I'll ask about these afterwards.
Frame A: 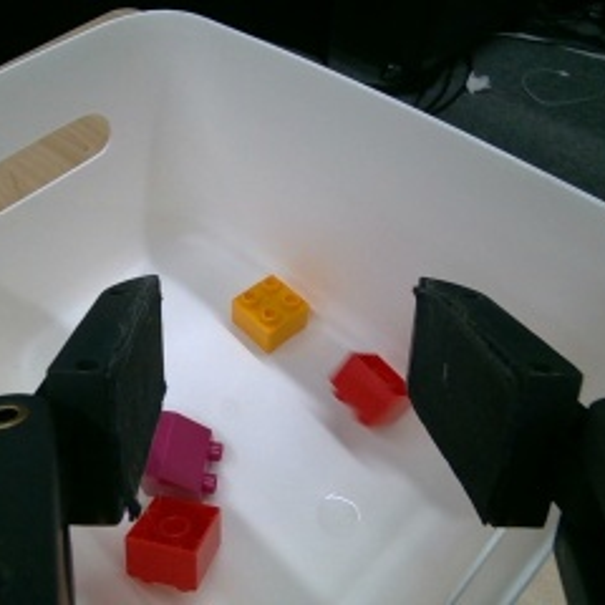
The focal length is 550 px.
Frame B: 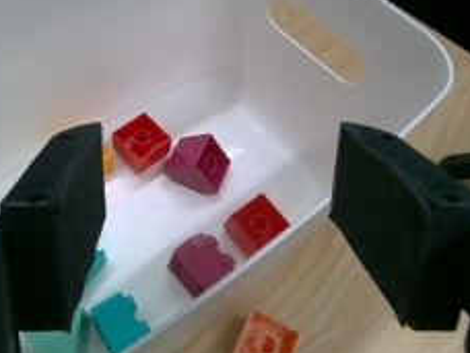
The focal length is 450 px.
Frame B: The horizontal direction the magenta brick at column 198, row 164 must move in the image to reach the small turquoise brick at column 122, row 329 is left.
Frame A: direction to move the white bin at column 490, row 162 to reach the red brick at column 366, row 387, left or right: left
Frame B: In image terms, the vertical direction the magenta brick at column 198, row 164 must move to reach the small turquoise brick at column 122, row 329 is down.
